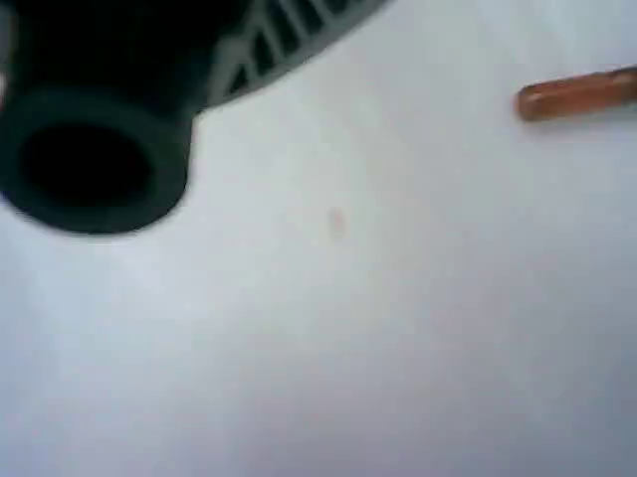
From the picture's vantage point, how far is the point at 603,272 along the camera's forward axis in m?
0.213

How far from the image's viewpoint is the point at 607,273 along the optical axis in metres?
0.213

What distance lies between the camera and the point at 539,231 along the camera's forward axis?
0.212 metres

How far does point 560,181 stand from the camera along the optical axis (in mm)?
204

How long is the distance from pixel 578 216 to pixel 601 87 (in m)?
0.056

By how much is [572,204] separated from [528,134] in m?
0.039

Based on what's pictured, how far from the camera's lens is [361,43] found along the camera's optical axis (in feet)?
0.647

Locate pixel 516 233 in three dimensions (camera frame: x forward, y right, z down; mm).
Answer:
(214, 96, 1)

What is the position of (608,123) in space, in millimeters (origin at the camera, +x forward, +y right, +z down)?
(194, 127, -46)

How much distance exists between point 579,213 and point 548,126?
0.043m

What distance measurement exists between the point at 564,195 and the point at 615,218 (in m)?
0.025

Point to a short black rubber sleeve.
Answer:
(94, 164)

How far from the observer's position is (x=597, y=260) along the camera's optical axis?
0.212 meters

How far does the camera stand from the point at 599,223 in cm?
20.7

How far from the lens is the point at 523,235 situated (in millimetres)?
213
